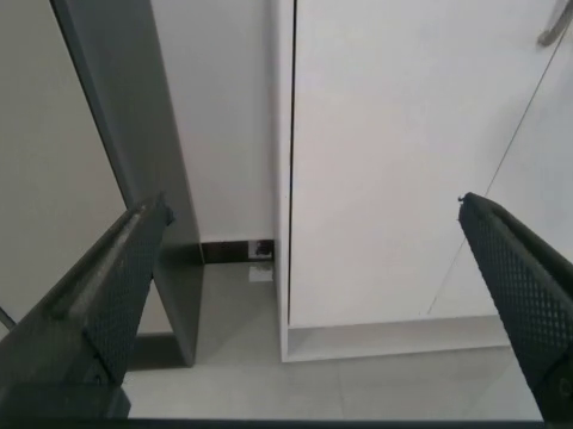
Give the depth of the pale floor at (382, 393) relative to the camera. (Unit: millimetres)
~641 millimetres
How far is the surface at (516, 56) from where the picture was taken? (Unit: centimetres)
~32.1 centimetres
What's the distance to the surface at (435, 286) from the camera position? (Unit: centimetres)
~54.5 centimetres
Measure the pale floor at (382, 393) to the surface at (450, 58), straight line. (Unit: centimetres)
~53.6 centimetres
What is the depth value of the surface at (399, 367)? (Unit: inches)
~26.4 inches
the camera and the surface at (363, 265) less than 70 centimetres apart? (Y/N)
Y
